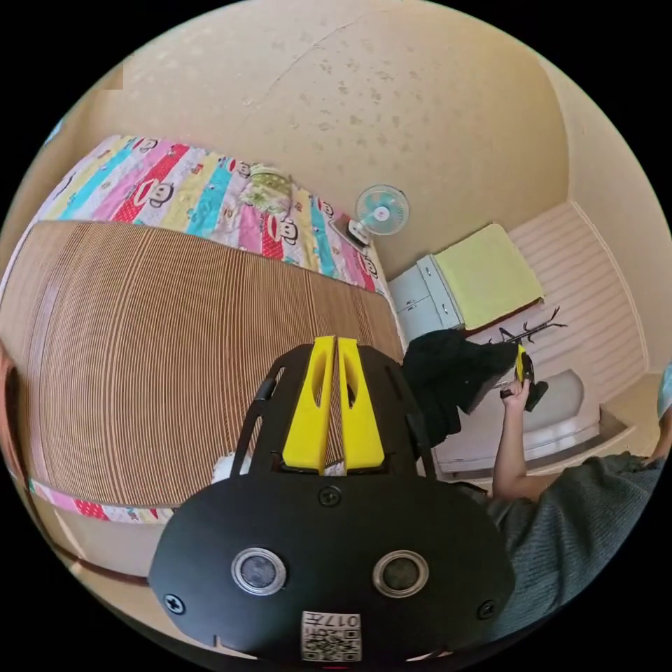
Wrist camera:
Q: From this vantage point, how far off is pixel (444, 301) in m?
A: 1.59
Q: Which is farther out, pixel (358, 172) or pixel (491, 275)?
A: pixel (491, 275)
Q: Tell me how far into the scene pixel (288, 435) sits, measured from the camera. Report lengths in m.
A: 0.07
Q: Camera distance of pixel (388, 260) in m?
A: 1.73
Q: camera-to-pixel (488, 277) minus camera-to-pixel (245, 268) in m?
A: 0.81
